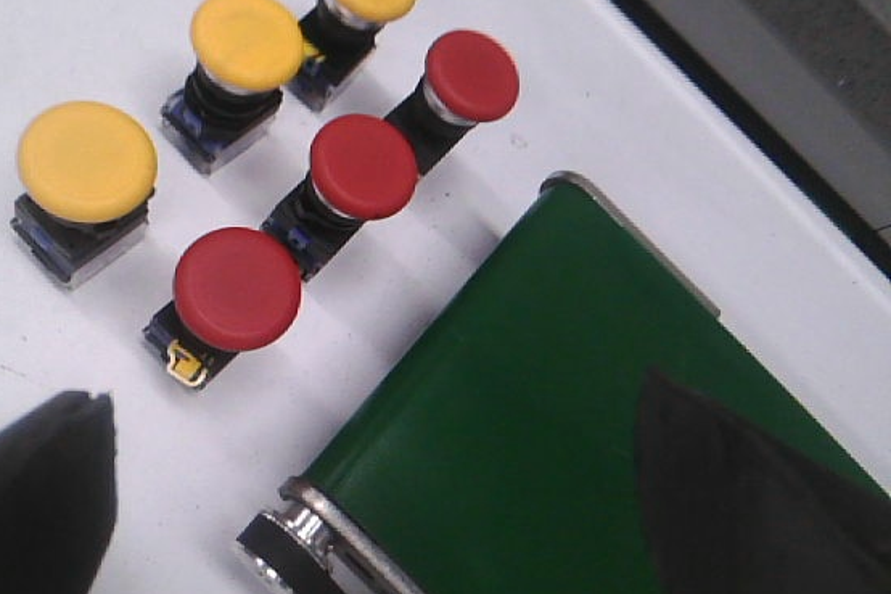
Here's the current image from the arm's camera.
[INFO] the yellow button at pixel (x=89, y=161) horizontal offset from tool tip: Left: 8 cm.
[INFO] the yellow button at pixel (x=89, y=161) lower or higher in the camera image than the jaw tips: Higher.
